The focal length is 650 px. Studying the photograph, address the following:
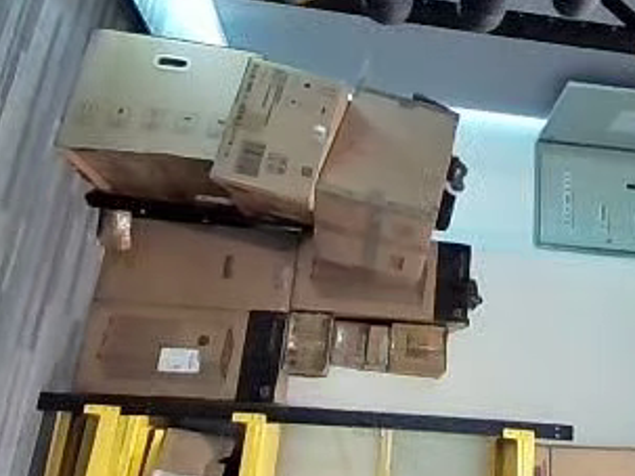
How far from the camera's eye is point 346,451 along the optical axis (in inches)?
85.14

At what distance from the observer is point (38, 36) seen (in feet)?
5.37

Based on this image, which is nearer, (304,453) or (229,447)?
(229,447)

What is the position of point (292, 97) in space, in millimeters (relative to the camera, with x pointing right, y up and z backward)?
(-63, 376, -1751)

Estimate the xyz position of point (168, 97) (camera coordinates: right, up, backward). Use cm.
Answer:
(-38.1, 37.2, -178.8)

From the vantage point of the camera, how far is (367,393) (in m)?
2.24

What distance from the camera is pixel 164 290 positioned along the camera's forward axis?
80.75 inches

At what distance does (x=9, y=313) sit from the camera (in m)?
1.69

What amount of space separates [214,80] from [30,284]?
2.220ft

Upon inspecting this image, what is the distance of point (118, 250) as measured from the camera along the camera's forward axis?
2083 millimetres

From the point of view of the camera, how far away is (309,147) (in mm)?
1704

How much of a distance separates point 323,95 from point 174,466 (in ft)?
3.43

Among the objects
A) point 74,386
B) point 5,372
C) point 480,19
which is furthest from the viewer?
point 74,386

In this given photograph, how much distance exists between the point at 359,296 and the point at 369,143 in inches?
20.37

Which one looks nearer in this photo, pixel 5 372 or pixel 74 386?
pixel 5 372

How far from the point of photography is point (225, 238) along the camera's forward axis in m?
2.07

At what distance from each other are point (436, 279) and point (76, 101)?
3.679 feet

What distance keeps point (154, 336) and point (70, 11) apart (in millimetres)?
911

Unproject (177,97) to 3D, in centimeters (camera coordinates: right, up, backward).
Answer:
(-36.0, 37.3, -178.6)

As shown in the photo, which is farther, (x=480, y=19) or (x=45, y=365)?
(x=45, y=365)

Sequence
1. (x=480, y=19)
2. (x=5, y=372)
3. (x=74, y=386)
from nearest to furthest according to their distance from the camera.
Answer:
(x=480, y=19) → (x=5, y=372) → (x=74, y=386)

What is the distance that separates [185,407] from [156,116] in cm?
78.1

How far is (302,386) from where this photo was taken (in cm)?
225.1
